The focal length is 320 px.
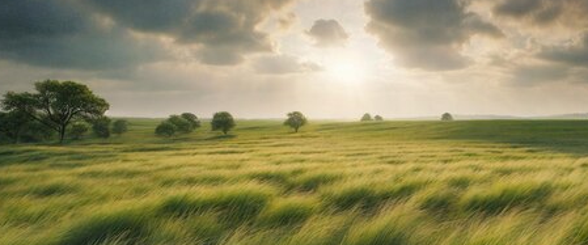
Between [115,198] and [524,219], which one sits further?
[115,198]

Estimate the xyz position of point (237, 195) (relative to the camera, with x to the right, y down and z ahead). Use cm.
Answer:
(-71, 97, 431)

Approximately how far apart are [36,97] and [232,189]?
46.8m

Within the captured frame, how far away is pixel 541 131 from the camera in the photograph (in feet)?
158

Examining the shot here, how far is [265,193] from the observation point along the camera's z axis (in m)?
4.45

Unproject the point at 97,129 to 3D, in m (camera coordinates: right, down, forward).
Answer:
(-39.53, 1.59, 71.66)

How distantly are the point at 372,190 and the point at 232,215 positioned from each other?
83.8 inches

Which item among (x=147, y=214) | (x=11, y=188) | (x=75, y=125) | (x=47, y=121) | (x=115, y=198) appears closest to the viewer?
(x=147, y=214)

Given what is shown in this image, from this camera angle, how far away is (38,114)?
43071 millimetres

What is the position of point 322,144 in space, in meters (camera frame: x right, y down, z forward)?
(3.09, 2.31, 32.30)

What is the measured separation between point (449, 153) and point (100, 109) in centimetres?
4214

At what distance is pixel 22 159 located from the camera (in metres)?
18.7

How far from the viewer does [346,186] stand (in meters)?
4.93

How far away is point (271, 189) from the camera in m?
5.04

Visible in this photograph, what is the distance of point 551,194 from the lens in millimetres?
4206

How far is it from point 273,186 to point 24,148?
1044 inches

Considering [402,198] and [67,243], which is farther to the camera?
[402,198]

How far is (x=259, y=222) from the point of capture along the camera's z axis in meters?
3.44

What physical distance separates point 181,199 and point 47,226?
1.27m

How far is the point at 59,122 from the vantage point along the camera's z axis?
4339cm

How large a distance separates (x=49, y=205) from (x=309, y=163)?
27.4 feet

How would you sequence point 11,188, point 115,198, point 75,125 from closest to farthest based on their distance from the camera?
point 115,198, point 11,188, point 75,125

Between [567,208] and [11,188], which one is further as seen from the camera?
[11,188]
